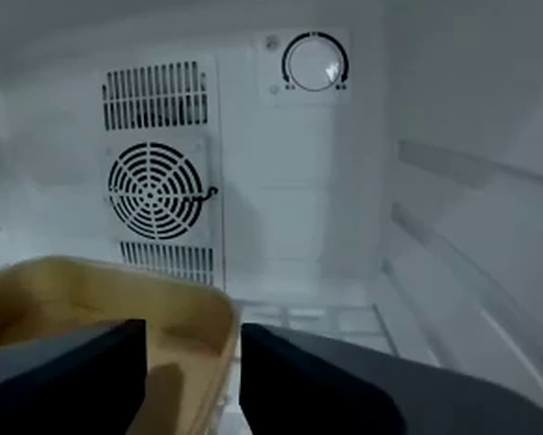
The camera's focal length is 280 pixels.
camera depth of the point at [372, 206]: 209 mm
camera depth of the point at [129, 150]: 193 mm
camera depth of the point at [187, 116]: 194 mm
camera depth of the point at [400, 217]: 181 mm
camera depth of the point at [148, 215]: 207 mm
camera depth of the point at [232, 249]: 229 mm
